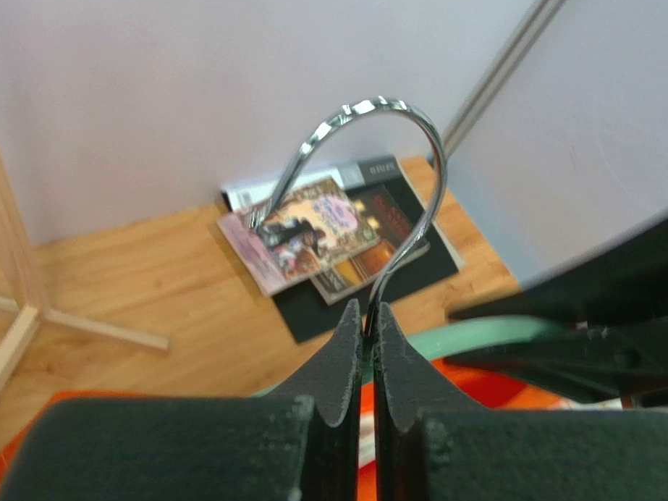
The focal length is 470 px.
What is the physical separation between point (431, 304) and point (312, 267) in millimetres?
208

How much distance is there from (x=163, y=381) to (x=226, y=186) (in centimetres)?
27.5

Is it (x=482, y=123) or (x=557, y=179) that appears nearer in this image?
(x=557, y=179)

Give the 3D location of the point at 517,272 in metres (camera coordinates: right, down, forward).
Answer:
(0.349, 0.042, 0.866)

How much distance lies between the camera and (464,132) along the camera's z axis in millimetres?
870

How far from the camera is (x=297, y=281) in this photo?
0.665 meters

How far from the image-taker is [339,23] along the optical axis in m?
0.525

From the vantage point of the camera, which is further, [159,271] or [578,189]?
[578,189]

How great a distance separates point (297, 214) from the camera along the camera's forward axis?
68.8 cm

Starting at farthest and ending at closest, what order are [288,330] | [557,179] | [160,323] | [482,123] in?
[482,123], [557,179], [288,330], [160,323]

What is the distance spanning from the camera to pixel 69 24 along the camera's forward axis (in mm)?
390

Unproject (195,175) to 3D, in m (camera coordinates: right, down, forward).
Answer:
(-0.177, -0.096, 0.623)

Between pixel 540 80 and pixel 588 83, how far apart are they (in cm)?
7.9

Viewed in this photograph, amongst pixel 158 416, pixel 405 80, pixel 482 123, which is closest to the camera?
pixel 158 416

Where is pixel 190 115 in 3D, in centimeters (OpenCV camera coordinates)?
(-15.7, -14.9, 53.3)

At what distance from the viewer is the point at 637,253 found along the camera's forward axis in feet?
0.580

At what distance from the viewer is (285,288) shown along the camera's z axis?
25.77 inches

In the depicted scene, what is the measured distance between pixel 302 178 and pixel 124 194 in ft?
0.831

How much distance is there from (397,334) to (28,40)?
1.357ft

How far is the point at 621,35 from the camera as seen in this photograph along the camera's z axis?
2.017ft

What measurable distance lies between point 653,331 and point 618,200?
611 mm

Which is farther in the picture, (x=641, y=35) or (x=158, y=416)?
(x=641, y=35)

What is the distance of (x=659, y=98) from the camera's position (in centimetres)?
59.8
